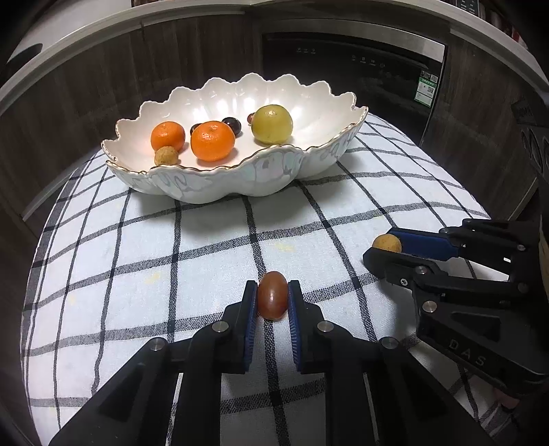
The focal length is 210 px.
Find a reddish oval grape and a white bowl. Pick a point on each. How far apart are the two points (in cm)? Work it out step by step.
Reddish oval grape: pixel (273, 285), depth ~ 11.5 cm
White bowl: pixel (326, 121), depth ~ 23.2 cm
Offset in the image plane ~ 18.2 cm
Depth offset = 23.2 - 11.5 = 11.7 cm
Distance = sqrt(offset in the image plane**2 + depth offset**2) = sqrt(18.2**2 + 11.7**2) = 21.6 cm
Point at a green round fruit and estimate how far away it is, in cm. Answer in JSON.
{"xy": [271, 121], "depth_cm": 20.6}
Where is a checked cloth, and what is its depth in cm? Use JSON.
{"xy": [128, 267], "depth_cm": 13.9}
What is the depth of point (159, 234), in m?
0.16
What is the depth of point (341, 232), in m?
0.16
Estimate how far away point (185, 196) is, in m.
0.14
